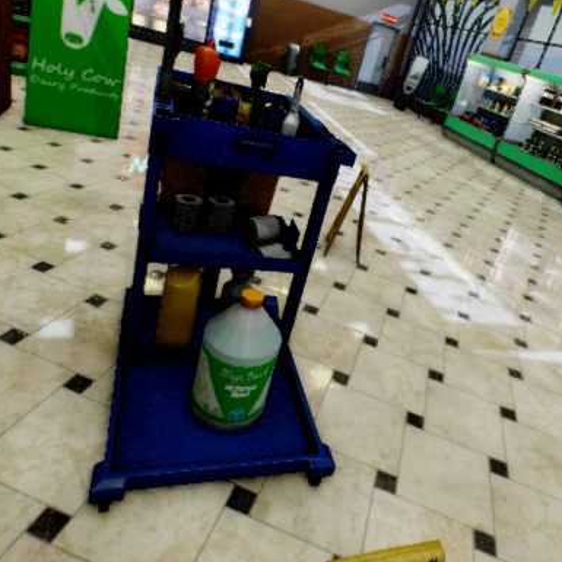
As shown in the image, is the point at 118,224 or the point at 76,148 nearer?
the point at 118,224

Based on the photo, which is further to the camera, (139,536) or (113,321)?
(113,321)

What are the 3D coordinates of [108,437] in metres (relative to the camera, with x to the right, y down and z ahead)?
(-0.60, 0.54, 1.85)

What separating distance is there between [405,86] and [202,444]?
14.2m

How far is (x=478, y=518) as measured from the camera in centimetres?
201

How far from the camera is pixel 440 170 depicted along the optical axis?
770cm

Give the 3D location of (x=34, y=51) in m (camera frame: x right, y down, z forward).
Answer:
(-2.35, -2.24, 4.65)

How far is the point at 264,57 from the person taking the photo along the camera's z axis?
14182mm

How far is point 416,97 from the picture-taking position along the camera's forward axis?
1406cm

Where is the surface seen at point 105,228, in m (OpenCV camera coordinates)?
(-1.20, -0.39, 3.45)

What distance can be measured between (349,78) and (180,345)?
14820mm

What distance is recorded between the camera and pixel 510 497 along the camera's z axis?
2.13 meters

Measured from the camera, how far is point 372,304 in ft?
10.9

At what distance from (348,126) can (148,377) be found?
8095 mm

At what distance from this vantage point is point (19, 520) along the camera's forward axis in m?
1.73

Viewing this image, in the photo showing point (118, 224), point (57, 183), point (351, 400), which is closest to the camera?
point (351, 400)

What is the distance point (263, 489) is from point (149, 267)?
1.67 m

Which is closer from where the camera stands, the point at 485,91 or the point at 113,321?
the point at 113,321

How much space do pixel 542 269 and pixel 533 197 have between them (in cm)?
360

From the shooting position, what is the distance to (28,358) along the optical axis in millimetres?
2310

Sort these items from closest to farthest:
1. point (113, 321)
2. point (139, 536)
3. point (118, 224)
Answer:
point (139, 536) → point (113, 321) → point (118, 224)

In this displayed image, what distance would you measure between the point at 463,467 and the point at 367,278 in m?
1.70

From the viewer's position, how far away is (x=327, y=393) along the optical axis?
248cm
